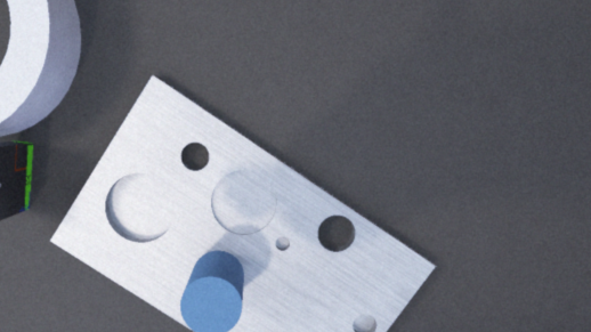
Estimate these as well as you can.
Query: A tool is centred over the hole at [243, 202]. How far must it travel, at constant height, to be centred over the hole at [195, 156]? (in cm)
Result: 4
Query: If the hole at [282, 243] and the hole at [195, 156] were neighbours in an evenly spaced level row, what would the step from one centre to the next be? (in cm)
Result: 7
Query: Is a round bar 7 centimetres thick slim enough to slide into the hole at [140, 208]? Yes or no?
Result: no
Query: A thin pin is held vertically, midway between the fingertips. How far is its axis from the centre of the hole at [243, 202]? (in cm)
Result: 4
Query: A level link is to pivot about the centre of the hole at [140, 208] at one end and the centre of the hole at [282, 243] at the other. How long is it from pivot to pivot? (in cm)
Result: 8
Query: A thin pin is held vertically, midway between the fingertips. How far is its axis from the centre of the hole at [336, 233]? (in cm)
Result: 7
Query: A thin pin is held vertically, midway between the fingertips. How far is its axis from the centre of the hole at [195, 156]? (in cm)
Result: 7
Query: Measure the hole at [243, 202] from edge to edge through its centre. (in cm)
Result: 4
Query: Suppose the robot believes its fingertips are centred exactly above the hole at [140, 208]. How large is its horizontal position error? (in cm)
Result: 6
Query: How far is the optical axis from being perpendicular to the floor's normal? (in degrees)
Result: 84
